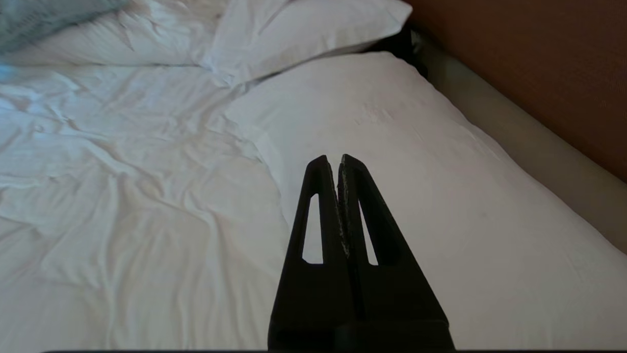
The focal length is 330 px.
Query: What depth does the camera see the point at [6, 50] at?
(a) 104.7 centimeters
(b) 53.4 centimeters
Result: a
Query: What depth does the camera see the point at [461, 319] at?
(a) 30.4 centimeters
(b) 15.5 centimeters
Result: a
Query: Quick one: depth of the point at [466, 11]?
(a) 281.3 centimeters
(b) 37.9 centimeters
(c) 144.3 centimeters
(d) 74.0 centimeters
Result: d
